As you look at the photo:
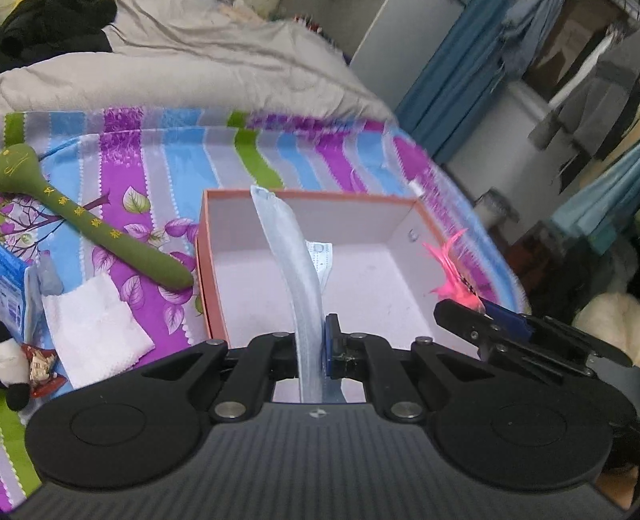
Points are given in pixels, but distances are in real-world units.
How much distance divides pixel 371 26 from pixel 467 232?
1.507m

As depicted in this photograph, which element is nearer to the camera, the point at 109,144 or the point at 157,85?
the point at 109,144

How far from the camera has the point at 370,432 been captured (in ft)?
0.169

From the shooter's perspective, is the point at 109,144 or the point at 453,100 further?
the point at 453,100

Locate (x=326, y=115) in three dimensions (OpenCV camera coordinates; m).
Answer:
(0.020, -0.342, 0.700)

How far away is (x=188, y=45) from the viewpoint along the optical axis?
63.7 centimetres

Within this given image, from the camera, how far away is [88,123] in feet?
1.241

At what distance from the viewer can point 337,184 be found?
0.603 metres

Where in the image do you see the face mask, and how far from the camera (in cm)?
(298, 280), 12.6 cm

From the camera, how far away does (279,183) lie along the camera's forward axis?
0.528 meters

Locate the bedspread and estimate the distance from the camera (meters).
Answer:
(131, 160), 0.417 meters

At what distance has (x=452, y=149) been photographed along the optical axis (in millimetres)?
2093

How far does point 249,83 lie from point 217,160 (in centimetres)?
22.2

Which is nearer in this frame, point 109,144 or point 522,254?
point 109,144

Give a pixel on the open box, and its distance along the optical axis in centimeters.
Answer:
(209,255), 27.2 centimeters

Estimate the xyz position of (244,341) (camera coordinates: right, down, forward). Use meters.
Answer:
(-0.090, 0.109, 0.345)

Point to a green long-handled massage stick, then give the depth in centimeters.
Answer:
[91, 228], 31.5 centimeters

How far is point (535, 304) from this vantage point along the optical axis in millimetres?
1303

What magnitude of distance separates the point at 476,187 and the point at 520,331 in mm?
2297

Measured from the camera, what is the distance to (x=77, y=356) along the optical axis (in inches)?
9.13

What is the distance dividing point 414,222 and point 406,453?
1.531 ft

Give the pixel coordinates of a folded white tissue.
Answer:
[91, 324]
